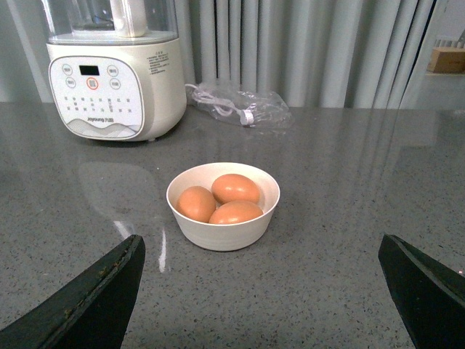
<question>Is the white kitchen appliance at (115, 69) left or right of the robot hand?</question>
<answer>left</answer>
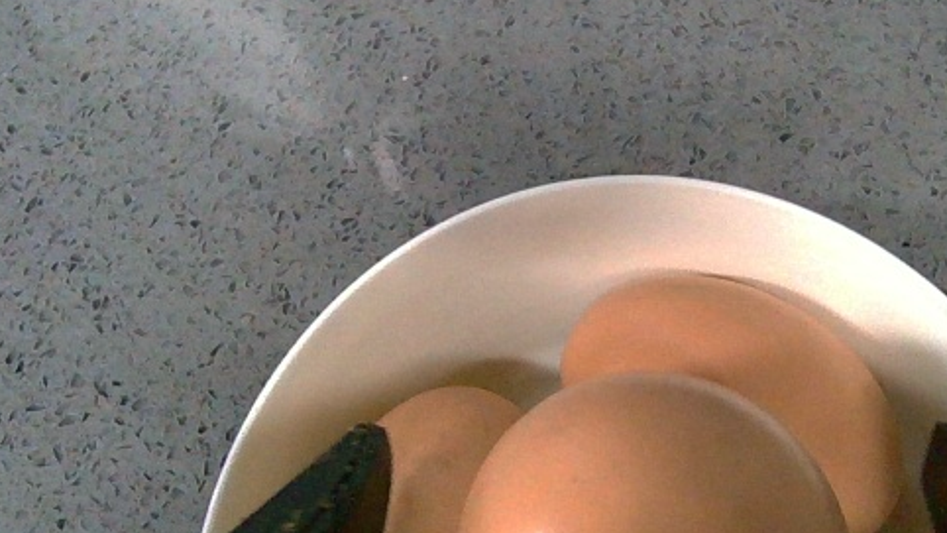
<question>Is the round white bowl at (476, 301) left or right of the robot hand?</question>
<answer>left</answer>
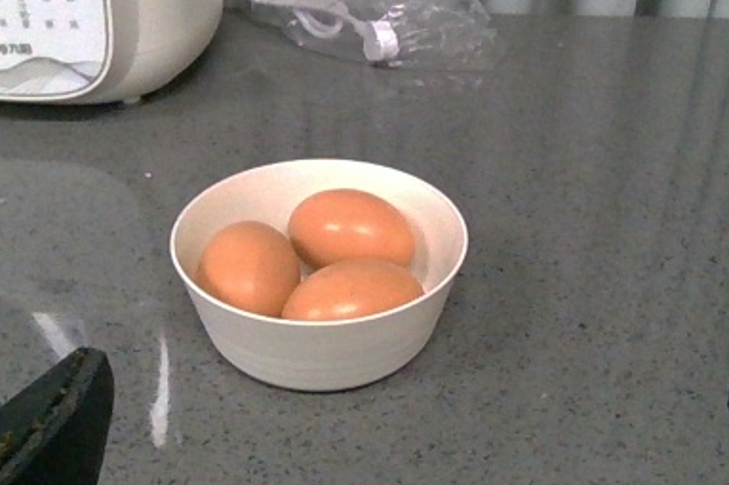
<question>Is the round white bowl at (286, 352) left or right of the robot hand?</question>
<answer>left</answer>
